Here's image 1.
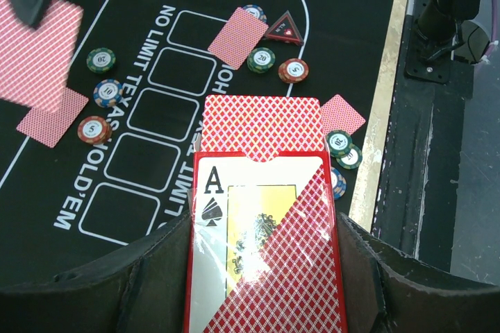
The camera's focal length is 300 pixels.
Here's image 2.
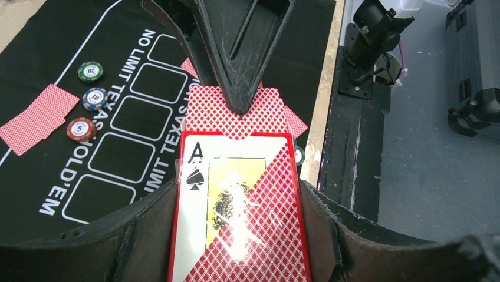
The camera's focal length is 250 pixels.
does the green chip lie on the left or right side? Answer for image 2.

left

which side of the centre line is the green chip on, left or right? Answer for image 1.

left

